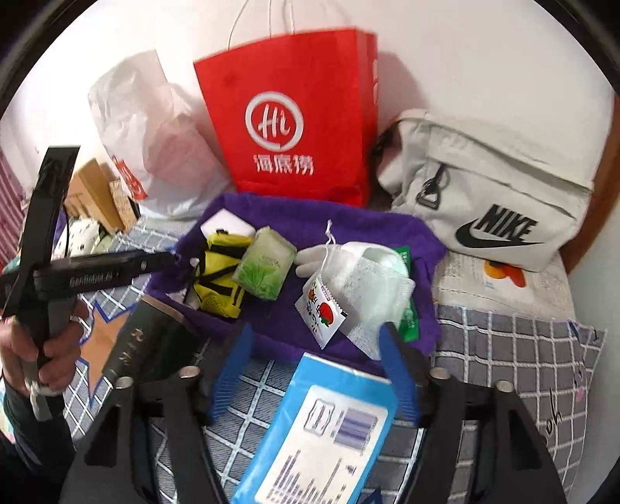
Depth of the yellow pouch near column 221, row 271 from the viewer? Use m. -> 0.281 m.
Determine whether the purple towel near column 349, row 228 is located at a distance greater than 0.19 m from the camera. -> Yes.
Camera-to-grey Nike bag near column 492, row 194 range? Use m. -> 0.221 m.
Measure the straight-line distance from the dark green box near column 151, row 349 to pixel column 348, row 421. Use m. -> 0.199 m.
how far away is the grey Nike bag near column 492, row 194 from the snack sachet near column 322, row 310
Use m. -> 0.246 m.
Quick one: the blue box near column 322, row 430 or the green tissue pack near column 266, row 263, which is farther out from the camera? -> The green tissue pack.
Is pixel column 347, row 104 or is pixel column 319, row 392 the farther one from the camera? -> Pixel column 347, row 104.
